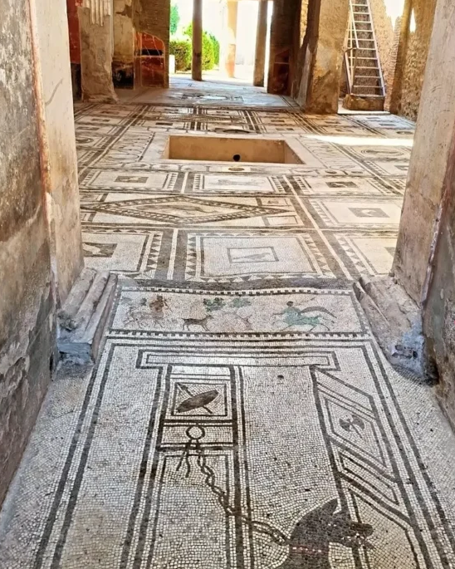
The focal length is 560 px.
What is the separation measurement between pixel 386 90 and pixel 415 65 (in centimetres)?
99

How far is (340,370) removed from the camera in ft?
5.49

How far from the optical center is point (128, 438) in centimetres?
138

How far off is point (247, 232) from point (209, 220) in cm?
28

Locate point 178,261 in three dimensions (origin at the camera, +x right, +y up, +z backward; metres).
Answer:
(-0.21, 0.10, -2.38)

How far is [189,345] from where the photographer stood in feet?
5.80

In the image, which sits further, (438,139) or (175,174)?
(175,174)

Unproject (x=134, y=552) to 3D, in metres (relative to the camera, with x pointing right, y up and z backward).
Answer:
(-0.17, -0.51, -1.08)

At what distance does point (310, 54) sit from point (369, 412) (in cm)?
707

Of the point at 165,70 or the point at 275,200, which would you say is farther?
the point at 165,70

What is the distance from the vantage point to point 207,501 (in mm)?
1206

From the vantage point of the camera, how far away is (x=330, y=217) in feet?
10.1

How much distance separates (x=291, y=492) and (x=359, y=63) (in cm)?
871

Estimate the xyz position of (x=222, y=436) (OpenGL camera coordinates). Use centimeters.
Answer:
(-1, -37, -139)

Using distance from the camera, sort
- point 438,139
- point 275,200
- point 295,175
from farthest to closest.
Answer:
point 295,175 → point 275,200 → point 438,139

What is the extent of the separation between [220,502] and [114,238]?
1.63 meters

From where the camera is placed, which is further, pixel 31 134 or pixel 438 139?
pixel 438 139

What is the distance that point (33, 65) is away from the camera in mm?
1351

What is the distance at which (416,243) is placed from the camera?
179cm

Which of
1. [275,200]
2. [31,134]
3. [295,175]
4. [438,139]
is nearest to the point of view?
[31,134]

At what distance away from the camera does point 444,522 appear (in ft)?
3.83

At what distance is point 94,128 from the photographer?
5.56m

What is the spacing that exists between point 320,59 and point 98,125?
3280mm
